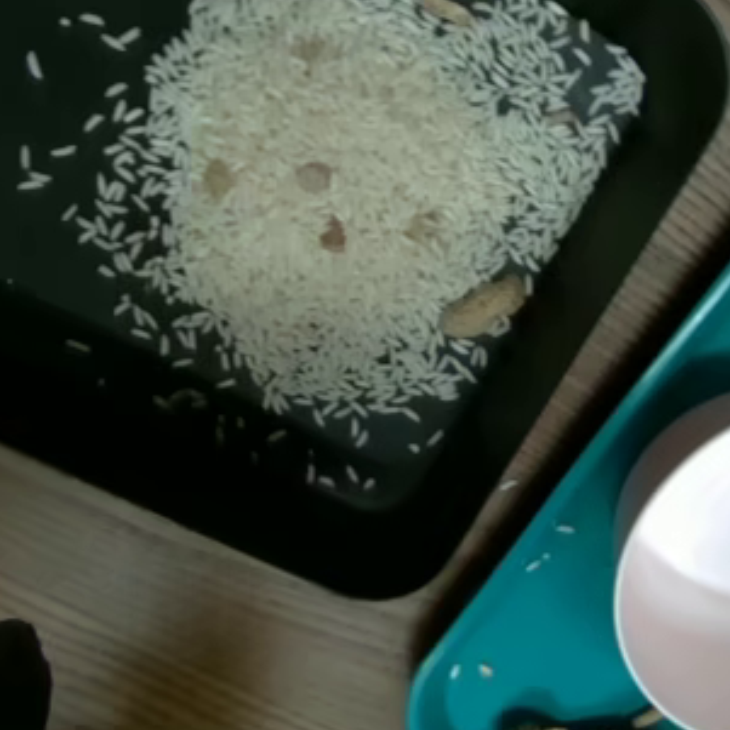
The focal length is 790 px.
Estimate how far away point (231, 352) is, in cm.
24.7
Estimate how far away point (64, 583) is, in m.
0.274
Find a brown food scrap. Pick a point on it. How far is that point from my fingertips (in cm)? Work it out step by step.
Where the fingertips would meet: at (419, 666), depth ≈ 9.5 cm
Brown food scrap: at (498, 299), depth ≈ 24.0 cm
Forward = object depth − fingertip depth = 24.0 − 9.5 = 14.5 cm
Right of the fingertips ≈ 2.3 cm
Down from the fingertips ≈ -6.1 cm
Total distance = √(forward² + right² + down²) = √(14.5² + 2.3² + (-6.1)²) = 15.9 cm
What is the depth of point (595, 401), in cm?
26.1
